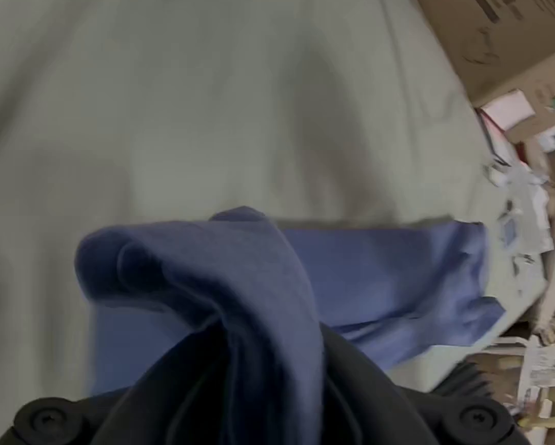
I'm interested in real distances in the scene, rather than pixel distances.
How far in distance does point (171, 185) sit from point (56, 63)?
5.04 inches

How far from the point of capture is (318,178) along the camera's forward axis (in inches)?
11.21

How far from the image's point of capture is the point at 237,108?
236 millimetres

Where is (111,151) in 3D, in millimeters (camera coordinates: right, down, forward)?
(-112, -45, 170)

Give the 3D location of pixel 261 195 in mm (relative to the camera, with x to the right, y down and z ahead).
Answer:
(-13, -23, 240)

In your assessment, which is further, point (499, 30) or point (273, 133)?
point (499, 30)

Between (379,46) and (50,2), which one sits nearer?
(50,2)

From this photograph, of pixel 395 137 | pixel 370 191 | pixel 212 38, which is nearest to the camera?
pixel 212 38

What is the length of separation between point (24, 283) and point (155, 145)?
12.9 centimetres

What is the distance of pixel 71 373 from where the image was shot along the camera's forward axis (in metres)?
0.14

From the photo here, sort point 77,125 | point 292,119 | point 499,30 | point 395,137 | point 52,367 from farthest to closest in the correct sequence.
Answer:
point 499,30 → point 395,137 → point 292,119 → point 77,125 → point 52,367

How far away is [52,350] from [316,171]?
267 mm

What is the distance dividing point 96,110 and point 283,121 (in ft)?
0.55

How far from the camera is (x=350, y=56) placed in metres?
0.36

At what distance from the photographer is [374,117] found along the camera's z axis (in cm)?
37.1

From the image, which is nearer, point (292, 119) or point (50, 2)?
point (50, 2)

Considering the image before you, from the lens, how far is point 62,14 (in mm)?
144

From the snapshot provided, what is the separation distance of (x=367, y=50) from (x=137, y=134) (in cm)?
39.5

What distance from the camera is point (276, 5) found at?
0.945 feet

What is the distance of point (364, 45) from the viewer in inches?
15.78

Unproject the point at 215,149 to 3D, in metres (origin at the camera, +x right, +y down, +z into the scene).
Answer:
(-0.048, -0.056, 0.219)

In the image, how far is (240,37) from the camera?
0.813ft

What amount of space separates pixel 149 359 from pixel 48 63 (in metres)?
0.21
